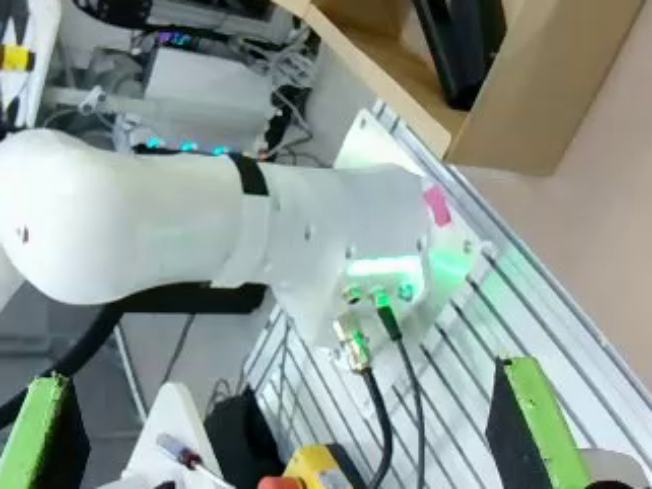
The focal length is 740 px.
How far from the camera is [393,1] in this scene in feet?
1.829

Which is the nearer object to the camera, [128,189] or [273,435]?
[128,189]

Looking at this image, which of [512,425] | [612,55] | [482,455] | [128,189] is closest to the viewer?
[512,425]

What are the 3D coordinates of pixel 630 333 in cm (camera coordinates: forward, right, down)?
(40.9, 17.9, 5.3)

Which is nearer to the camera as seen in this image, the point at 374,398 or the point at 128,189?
the point at 128,189

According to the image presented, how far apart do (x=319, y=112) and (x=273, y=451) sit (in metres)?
1.548

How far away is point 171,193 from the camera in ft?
1.701

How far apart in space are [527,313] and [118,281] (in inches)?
13.97

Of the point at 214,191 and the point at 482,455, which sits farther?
the point at 482,455

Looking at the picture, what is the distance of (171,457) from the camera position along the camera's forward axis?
3.023ft

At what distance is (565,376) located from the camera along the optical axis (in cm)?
60.4

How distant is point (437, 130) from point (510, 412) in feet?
1.065

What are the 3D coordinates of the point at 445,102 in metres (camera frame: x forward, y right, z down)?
(0.478, 0.080, -0.092)

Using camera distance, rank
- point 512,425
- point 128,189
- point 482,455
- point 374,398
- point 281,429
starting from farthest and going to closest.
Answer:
point 281,429, point 374,398, point 482,455, point 128,189, point 512,425

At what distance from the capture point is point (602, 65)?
43.1 centimetres

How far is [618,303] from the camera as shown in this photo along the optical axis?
16.50 inches

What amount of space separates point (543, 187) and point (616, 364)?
18.6 cm

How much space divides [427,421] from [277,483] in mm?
193

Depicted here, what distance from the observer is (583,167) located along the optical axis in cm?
44.9

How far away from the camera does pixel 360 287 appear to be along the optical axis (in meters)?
0.660

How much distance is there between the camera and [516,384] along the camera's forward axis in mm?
128

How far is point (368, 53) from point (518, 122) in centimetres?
12.2

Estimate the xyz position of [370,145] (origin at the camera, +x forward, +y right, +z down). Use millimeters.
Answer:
(833, 51, -112)
